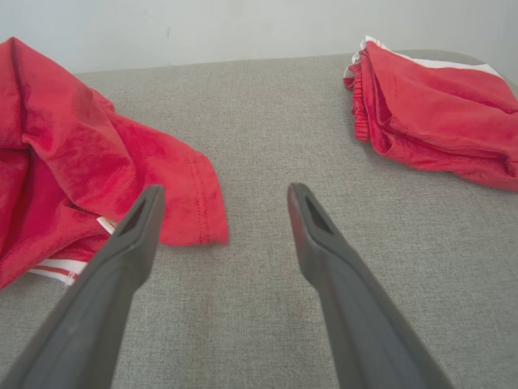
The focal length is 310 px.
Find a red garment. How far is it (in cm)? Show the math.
Location: (4, 159)
Edges: (9, 40), (53, 259)
Apparent size = sqrt((53 - 9)^2 + (259 - 40)^2) = 223 px
Actual size: about 14.1 cm
Distance from the camera = focal length * actual size / apparent size = 310 * 14.1 / 223 = 19.6 cm
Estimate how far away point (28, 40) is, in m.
0.571
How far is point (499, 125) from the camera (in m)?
0.244
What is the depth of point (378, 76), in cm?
26.3
